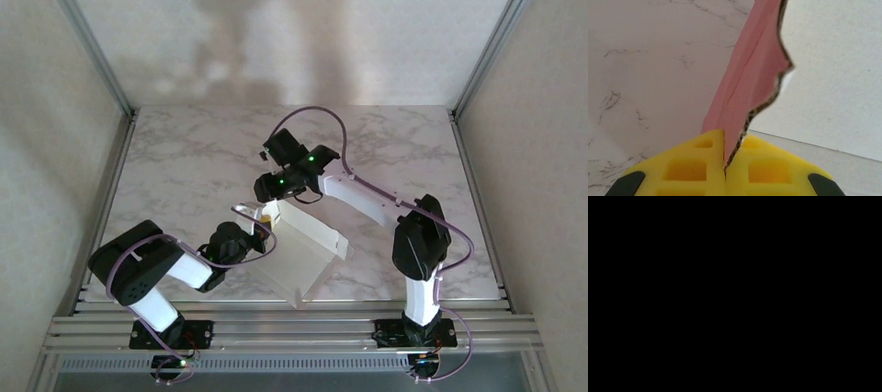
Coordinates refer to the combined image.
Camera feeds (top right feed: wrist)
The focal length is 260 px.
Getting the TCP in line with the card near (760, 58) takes 1 cm to the right and 4 cm up.
